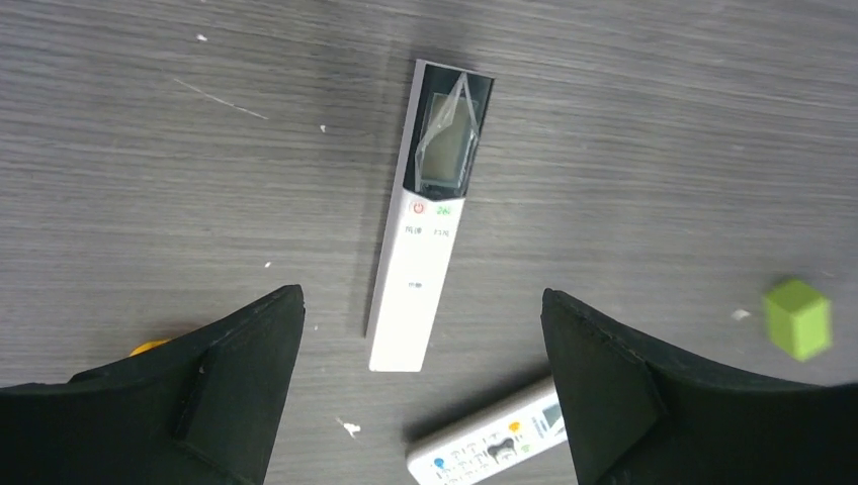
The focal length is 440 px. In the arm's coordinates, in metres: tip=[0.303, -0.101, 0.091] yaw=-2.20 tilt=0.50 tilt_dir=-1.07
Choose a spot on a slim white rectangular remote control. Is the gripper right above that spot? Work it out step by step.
Slim white rectangular remote control: pixel (451, 91)
Spot straight below the gripper: (395, 238)
Error right in the picture: about 0.024 m
Error up in the picture: about 0.062 m
Picture right, in the arm's axes = (cos(yaw), sin(yaw)) = (cos(-2.20), sin(-2.20)) = (-0.589, -0.808)
Picture up, in the arm's axes = (-sin(yaw), cos(yaw)) = (0.808, -0.589)
Move = error right * picture right + error up * picture up = 0.024 * (-0.589, -0.808) + 0.062 * (0.808, -0.589) = (0.036, -0.056) m
Target = tip + move = (0.303, -0.101) + (0.036, -0.056) = (0.339, -0.157) m
Length of the move = sqrt(0.036^2 + (-0.056)^2) = 0.067 m
Lined up (within 0.02 m)? 0.067 >= 0.02, so no
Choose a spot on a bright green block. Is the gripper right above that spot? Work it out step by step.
Bright green block: pixel (796, 303)
Spot straight below the gripper: (395, 238)
Error right in the picture: about 0.269 m
Error up in the picture: about -0.077 m
Picture right, in the arm's axes = (cos(yaw), sin(yaw)) = (cos(-2.20), sin(-2.20)) = (-0.589, -0.808)
Picture up, in the arm's axes = (-sin(yaw), cos(yaw)) = (0.808, -0.589)
Move = error right * picture right + error up * picture up = 0.269 * (-0.589, -0.808) + (-0.077) * (0.808, -0.589) = (-0.221, -0.172) m
Target = tip + move = (0.303, -0.101) + (-0.221, -0.172) = (0.082, -0.273) m
Length of the move = sqrt((-0.221)^2 + (-0.172)^2) = 0.280 m
Lined up (within 0.02 m)? 0.280 >= 0.02, so no
